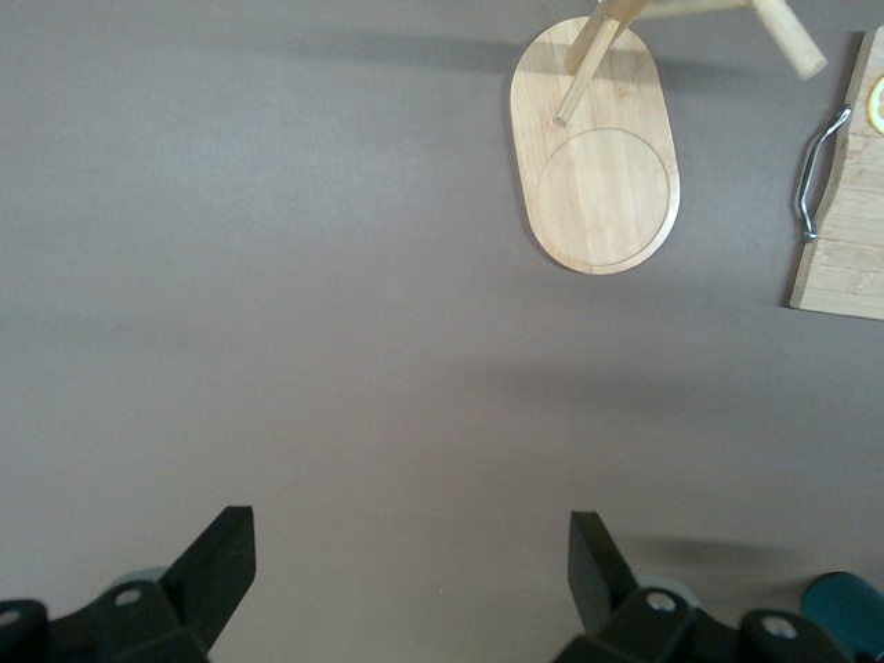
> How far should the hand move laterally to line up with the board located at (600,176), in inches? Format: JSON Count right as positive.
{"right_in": 5.8}
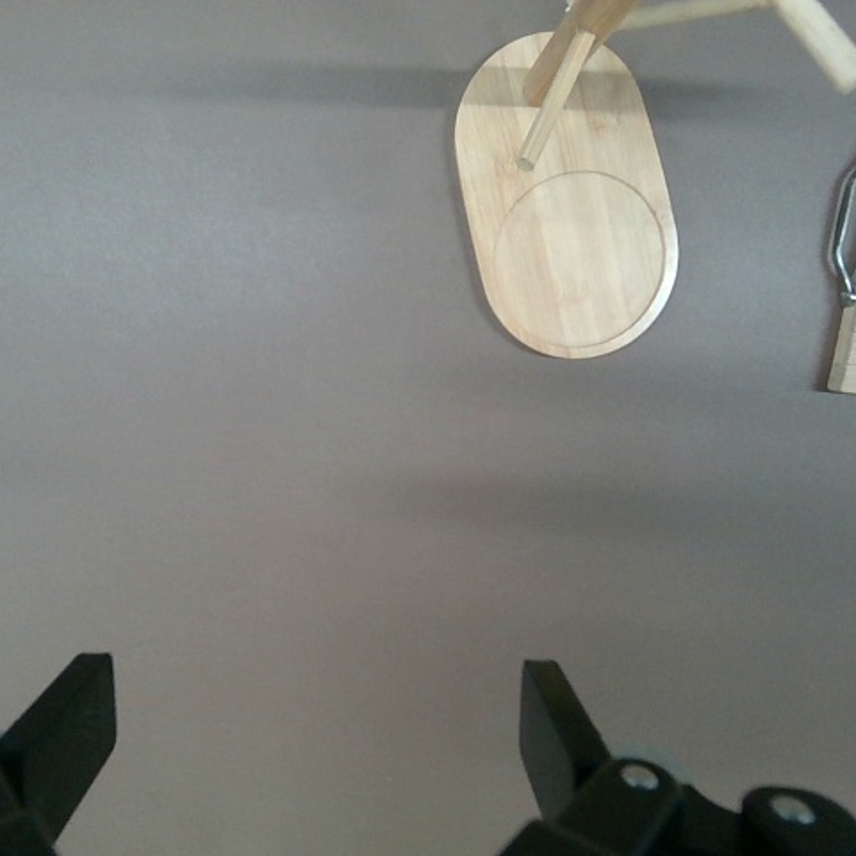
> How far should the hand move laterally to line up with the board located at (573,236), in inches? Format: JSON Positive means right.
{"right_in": 6.2}
